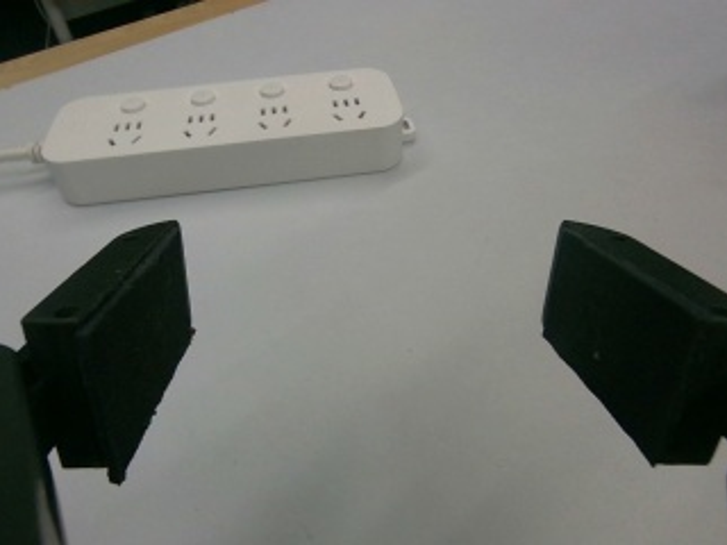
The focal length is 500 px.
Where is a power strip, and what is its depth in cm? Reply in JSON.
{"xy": [221, 135], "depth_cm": 27.3}
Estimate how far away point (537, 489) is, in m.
0.174
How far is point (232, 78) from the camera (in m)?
0.380
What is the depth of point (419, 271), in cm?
24.3
